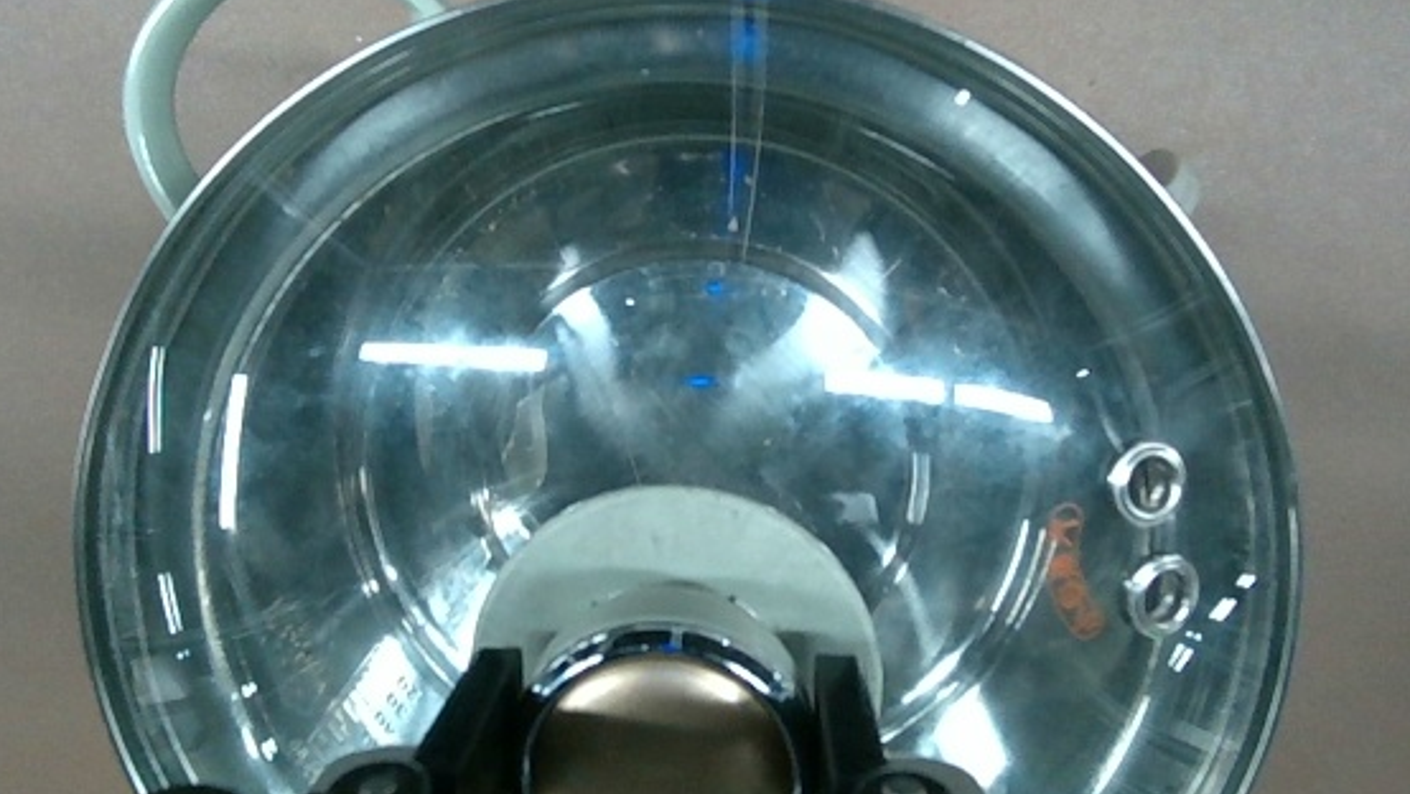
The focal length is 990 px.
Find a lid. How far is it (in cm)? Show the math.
Pixel: (762, 243)
Edge pixels: (102, 379), (1282, 430)
Size in pixels = √((1282 - 102)² + (430 - 379)²) = 1181 px
Actual size ≈ 21.0 cm
Depth = focal length · actual size / size in pixels = 990 · 21.0 / 1181 = 17.6 cm
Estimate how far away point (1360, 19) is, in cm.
29.5
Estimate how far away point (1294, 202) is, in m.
0.306
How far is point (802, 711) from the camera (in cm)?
13.4
